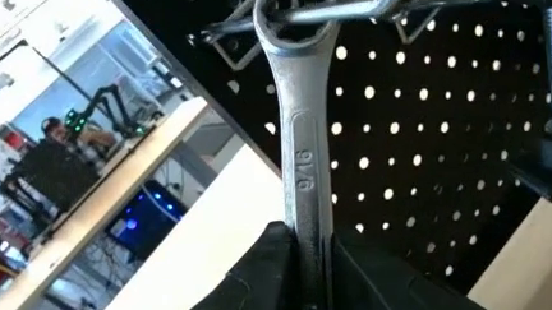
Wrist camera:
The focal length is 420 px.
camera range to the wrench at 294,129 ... 9.9cm.
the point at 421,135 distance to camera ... 21.4cm.
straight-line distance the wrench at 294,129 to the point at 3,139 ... 356.6cm.
